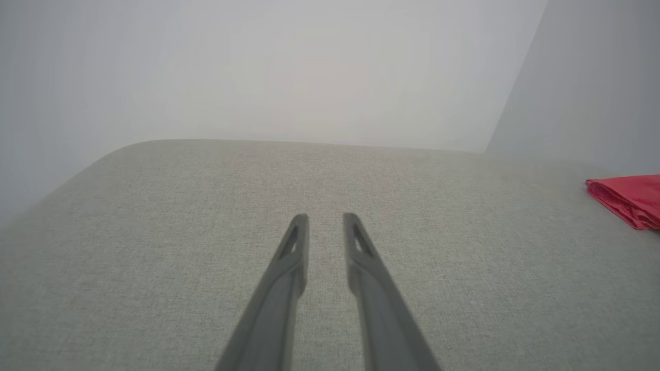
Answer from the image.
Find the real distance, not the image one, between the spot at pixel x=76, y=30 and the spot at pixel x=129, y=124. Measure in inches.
9.0

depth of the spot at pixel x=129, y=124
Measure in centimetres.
64.6

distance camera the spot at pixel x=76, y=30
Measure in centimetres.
53.0

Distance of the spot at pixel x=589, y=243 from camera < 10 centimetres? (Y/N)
N

